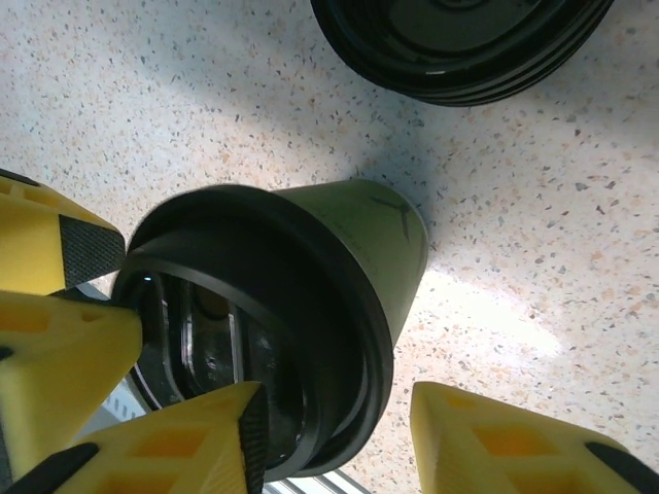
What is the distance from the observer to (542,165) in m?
0.162

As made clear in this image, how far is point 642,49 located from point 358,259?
12.9cm

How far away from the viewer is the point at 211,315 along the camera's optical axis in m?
0.107

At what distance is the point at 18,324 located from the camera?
0.286 ft

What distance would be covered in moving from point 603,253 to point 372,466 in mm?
188

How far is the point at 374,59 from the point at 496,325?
5.30 inches

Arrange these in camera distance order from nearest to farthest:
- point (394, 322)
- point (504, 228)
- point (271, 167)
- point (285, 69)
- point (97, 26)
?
1. point (394, 322)
2. point (504, 228)
3. point (285, 69)
4. point (271, 167)
5. point (97, 26)

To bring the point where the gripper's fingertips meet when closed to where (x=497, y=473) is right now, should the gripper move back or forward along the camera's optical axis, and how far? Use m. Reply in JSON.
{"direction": "back", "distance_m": 0.038}

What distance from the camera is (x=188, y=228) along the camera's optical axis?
100 mm

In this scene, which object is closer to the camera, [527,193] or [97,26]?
[527,193]

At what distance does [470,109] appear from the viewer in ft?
0.548

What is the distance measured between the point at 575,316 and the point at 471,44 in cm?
12.4

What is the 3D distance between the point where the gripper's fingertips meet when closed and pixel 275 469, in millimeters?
27

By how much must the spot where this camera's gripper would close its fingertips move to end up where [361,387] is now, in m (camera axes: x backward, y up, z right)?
(-0.006, 0.001, 0.006)

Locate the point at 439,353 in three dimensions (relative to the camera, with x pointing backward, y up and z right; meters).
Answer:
(-0.210, -0.054, 0.057)

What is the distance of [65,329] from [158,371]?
31 millimetres

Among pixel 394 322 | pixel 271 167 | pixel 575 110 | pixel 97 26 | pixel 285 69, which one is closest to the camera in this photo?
pixel 394 322

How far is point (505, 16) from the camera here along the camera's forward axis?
11.8cm

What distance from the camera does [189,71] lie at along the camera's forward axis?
0.730 feet

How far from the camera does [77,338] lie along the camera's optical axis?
87 millimetres

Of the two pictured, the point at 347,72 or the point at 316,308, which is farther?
the point at 347,72

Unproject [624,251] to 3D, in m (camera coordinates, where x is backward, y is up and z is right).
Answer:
(-0.159, 0.000, 0.117)

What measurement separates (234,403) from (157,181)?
21.9cm

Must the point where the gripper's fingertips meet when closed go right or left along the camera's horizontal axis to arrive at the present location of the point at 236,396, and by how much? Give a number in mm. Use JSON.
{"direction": "left", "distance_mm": 21}

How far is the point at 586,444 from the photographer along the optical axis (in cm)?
6.2

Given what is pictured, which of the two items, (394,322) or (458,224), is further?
(458,224)

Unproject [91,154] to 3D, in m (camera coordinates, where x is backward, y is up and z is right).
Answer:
(-0.282, 0.068, -0.169)
